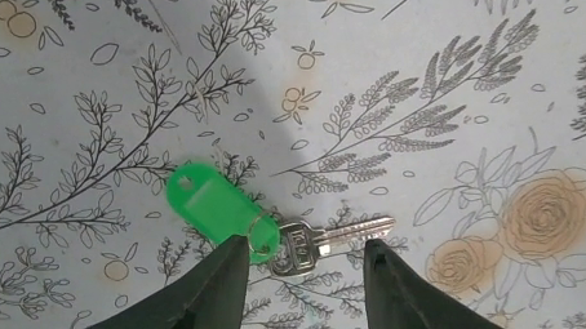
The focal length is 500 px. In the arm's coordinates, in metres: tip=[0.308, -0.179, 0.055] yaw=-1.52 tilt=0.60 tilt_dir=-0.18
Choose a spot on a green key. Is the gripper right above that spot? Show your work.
Green key: pixel (203, 196)
Going straight down, the gripper lands at: (282, 197)
Error right in the image ≈ -0.030 m
Error up in the image ≈ 0.003 m
Image right, in the arm's axes = (cos(yaw), sin(yaw)) = (cos(-1.52), sin(-1.52)) = (0.051, -0.999)
Image up, in the arm's axes = (-sin(yaw), cos(yaw)) = (0.999, 0.051)
Move = error right × image right + error up × image up = -0.030 × (0.051, -0.999) + 0.003 × (0.999, 0.051) = (0.001, 0.030) m
Target = tip + move = (0.308, -0.179) + (0.001, 0.030) = (0.309, -0.149) m
Distance to move = √(0.001² + 0.030²) = 0.030 m
Lined up (within 0.02 m)? 0.030 ≥ 0.02, so no
